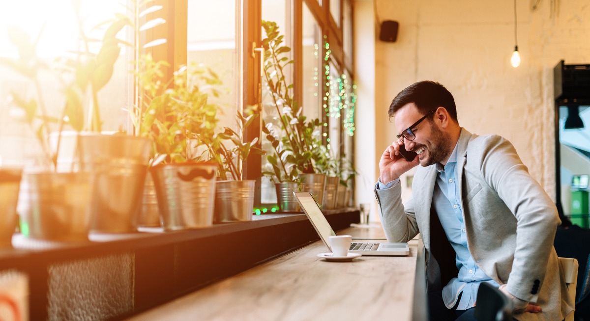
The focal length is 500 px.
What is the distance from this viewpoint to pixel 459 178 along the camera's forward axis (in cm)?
202

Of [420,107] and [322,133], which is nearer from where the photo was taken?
[420,107]

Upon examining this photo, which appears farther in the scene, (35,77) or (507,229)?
(507,229)

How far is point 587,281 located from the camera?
7.66ft

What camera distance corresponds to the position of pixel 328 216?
2.84m

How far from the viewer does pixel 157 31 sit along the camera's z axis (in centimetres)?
151

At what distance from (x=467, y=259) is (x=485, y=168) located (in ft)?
1.54

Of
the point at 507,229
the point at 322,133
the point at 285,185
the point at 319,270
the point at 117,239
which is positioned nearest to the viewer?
the point at 117,239

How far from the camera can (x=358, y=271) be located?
1.56 metres

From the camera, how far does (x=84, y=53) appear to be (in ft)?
3.67

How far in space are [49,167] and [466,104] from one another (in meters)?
5.77

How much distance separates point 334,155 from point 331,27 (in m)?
1.20

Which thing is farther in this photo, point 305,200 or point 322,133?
point 322,133

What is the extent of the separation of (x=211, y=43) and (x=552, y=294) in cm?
160

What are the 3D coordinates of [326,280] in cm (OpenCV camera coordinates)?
(9, 34, 141)

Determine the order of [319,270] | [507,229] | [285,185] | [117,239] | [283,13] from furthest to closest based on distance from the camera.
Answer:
[283,13]
[285,185]
[507,229]
[319,270]
[117,239]

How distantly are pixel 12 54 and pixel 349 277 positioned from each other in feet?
3.36

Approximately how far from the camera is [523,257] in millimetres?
1658

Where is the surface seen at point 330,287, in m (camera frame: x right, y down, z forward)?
(0.09, 0.34, 1.31)

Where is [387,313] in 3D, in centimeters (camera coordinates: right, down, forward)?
(20, 32, 105)

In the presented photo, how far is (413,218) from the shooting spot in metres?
2.54

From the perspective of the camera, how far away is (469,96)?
241 inches

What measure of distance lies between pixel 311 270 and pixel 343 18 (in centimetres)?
430
